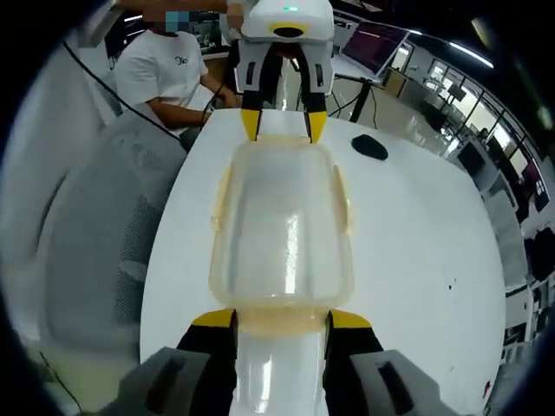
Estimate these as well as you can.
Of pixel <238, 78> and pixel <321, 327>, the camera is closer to pixel <321, 327>.
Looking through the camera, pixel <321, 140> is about 0.40m away.
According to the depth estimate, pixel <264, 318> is 0.11m from the camera.
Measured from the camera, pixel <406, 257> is 0.28m away.
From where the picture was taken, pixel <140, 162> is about 0.26m away.
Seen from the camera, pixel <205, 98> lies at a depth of 0.66m.
